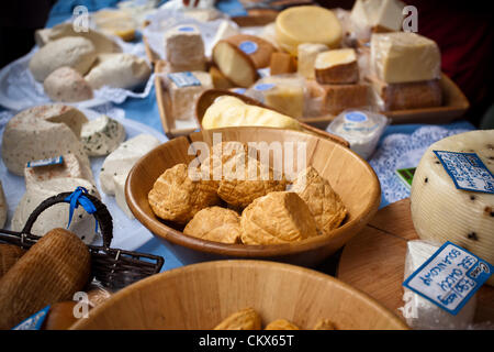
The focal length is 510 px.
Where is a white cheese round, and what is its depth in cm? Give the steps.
Location: (102, 135)
Edges: (82, 144), (123, 127)
Size in pixels = √((123 - 82)² + (144 - 127)²) = 44 px
True size ≈ 7.3 cm
Distance = focal length × true size / size in pixels = 510 × 7.3 / 44 = 84.6 cm
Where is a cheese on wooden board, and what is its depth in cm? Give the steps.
Location: (244, 116)
Edges: (205, 111), (298, 122)
Size in pixels = √((298 - 205)² + (122 - 111)²) = 94 px
True size ≈ 13.1 cm
Distance = focal length × true size / size in pixels = 510 × 13.1 / 94 = 71.1 cm
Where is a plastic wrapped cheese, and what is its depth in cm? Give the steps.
Location: (424, 306)
Edges: (407, 242), (445, 328)
Size in pixels = √((445 - 407)² + (328 - 242)²) = 94 px
True size ≈ 8.7 cm
Distance = focal length × true size / size in pixels = 510 × 8.7 / 94 = 47.2 cm
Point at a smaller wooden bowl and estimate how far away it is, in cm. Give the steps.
Location: (236, 294)
Edges: (71, 327), (388, 310)
Size in pixels = √((388 - 71)² + (327 - 310)²) = 317 px
True size ≈ 28.4 cm
Distance = focal length × true size / size in pixels = 510 × 28.4 / 317 = 45.7 cm
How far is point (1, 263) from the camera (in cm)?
52.1
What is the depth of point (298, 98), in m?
0.931
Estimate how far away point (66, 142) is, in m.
0.805
